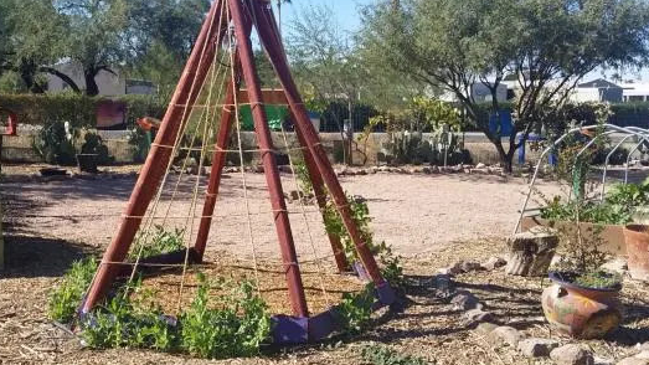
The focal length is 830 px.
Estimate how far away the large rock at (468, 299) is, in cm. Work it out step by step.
Edge pixels: (452, 296), (482, 307)
True size ≈ 22.7 cm
Size in pixels = √((482 - 452)² + (307 - 296)²) = 32 px
Distance = focal length × true size / size in pixels = 830 × 22.7 / 32 = 588.8 cm
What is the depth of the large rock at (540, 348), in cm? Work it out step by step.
Edge pixels: (518, 343), (557, 346)
True size ≈ 23.5 cm
Size in pixels = √((557 - 518)² + (346 - 343)²) = 39 px
Distance = focal length × true size / size in pixels = 830 × 23.5 / 39 = 500.1 cm
